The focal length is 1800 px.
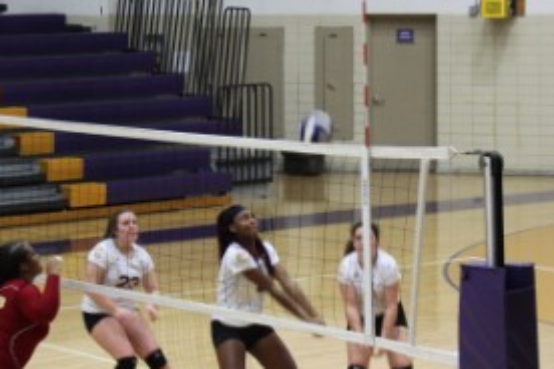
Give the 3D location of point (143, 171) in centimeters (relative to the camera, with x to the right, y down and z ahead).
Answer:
(-184, -18, 2494)

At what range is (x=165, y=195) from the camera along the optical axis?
968 inches

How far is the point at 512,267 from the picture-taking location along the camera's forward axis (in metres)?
8.40

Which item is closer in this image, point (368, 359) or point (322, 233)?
point (368, 359)

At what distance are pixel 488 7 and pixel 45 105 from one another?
691 centimetres

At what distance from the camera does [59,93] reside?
2575cm

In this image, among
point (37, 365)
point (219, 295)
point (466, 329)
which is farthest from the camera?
point (37, 365)

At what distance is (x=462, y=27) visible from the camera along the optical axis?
27.7 m

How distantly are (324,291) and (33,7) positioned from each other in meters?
11.3

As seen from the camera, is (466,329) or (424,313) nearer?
(466,329)

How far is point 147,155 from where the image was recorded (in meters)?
25.0

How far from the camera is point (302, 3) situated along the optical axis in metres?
28.5

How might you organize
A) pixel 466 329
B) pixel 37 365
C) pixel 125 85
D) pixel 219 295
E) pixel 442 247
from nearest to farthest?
pixel 466 329 < pixel 219 295 < pixel 37 365 < pixel 442 247 < pixel 125 85

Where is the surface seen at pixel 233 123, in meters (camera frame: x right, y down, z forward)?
(-0.64, -0.91, 26.72)

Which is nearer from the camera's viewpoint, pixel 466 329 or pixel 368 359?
pixel 466 329

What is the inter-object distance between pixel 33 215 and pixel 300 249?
13.5 feet

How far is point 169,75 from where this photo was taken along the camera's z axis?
26.9 m

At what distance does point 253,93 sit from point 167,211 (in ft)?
15.1

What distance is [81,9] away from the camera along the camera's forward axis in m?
28.5

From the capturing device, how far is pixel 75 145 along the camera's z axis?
25.1 metres

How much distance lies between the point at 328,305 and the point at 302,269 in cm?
218

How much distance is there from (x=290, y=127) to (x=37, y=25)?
4298 millimetres

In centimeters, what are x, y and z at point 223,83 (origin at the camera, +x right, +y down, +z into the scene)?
(-84, -159, 2837)
